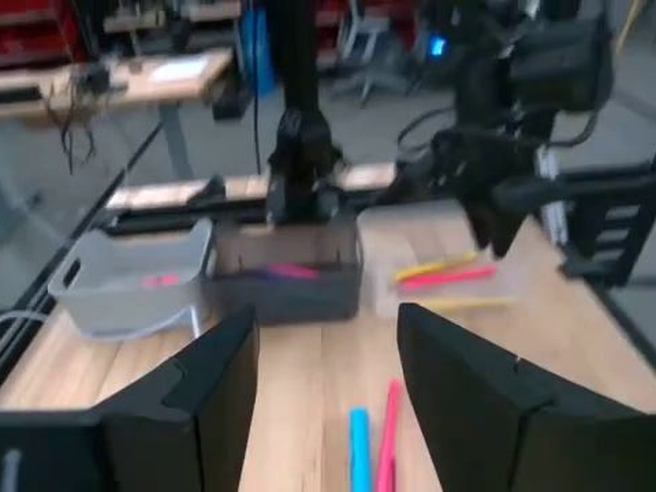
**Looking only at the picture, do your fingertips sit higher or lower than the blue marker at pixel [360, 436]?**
higher

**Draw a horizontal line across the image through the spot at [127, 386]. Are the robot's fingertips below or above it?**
above

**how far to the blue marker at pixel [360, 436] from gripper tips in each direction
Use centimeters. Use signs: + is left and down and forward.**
-5.2, 24.6, 22.8

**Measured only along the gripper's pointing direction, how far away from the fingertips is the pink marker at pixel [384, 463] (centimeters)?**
20.9

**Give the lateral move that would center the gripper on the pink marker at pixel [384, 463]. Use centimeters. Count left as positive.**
-7.2

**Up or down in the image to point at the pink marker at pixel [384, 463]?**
down

